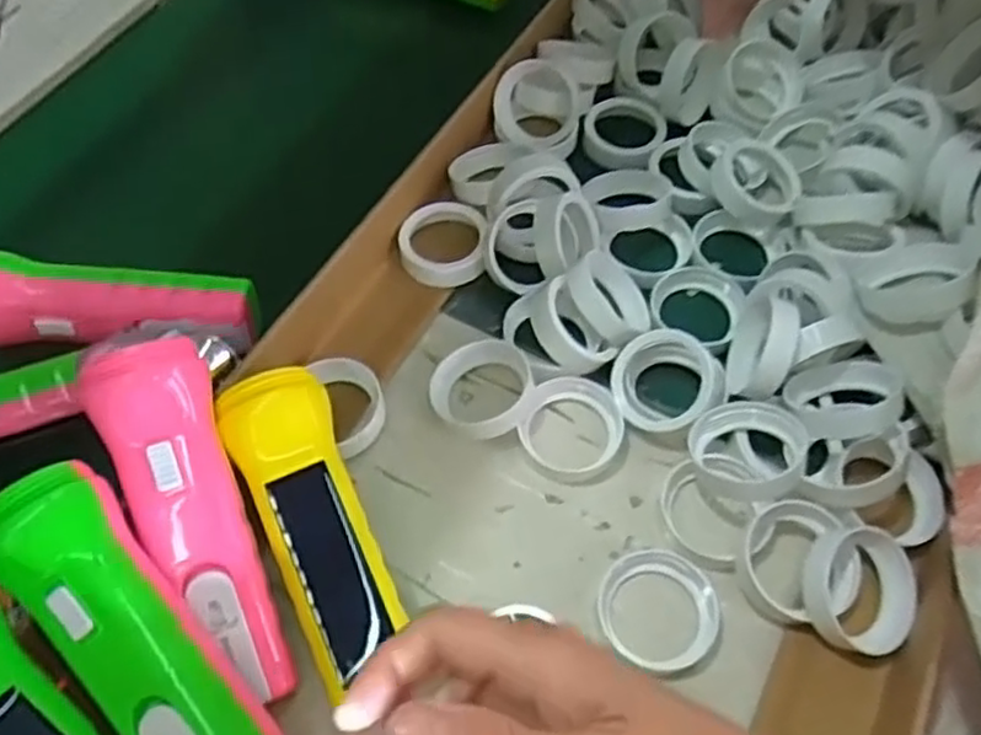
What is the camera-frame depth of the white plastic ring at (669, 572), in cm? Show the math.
Edge pixels: (659, 548), (659, 676)
Physical span across the line of sight ≈ 5.8 cm
Span in the image = 676 - 548 = 128 px
Focal length ≈ 820 px
Distance from the camera = focal length · physical span / span in the image = 820 · 5.8 / 128 = 37.2 cm
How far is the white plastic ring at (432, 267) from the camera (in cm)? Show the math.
Edge pixels: (397, 243), (484, 243)
Physical span across the line of sight ≈ 5.1 cm
Span in the image = 484 - 397 = 87 px
Distance from the camera = focal length · physical span / span in the image = 820 · 5.1 / 87 = 48.1 cm
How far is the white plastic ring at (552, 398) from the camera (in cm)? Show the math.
Edge pixels: (516, 429), (625, 429)
Physical span across the line of sight ≈ 5.5 cm
Span in the image = 625 - 516 = 109 px
Distance from the camera = focal length · physical span / span in the image = 820 · 5.5 / 109 = 41.4 cm
